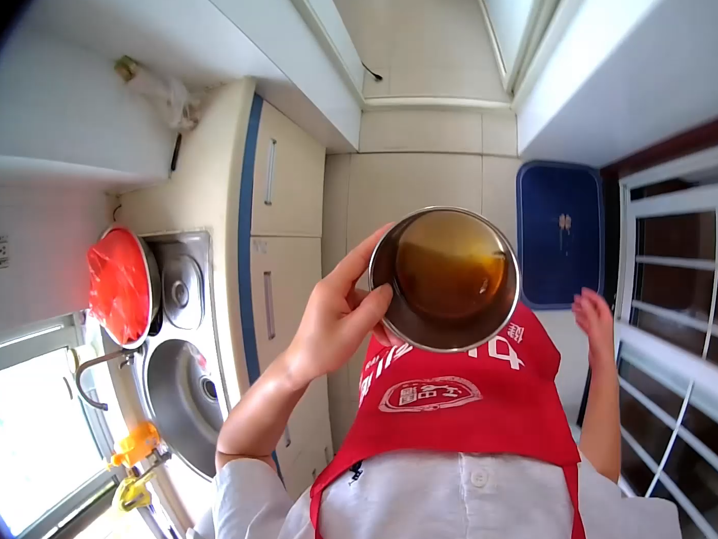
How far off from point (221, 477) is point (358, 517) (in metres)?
0.169

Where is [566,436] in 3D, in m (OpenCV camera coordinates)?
(0.161, 0.136, 0.187)

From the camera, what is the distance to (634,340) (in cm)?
95.8

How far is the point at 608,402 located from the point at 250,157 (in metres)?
0.937

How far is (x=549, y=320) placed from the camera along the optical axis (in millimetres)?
1149

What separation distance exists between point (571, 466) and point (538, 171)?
1358mm

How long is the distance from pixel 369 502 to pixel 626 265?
4.895 feet

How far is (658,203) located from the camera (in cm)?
98.4

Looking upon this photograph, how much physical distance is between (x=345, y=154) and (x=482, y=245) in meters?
1.212

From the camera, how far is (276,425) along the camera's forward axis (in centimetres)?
30.8

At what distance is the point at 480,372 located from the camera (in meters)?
0.353

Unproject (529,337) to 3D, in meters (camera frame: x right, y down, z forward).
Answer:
(0.291, 0.118, 0.477)

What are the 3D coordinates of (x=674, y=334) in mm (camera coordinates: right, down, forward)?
(1349, 279, 828)

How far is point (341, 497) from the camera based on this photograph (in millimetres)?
184

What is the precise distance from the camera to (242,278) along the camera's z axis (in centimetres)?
77.2

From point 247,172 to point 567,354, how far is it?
130.6 centimetres

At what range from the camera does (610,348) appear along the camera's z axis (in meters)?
0.370

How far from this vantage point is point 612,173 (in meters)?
1.078

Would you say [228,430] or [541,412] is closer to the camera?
[541,412]
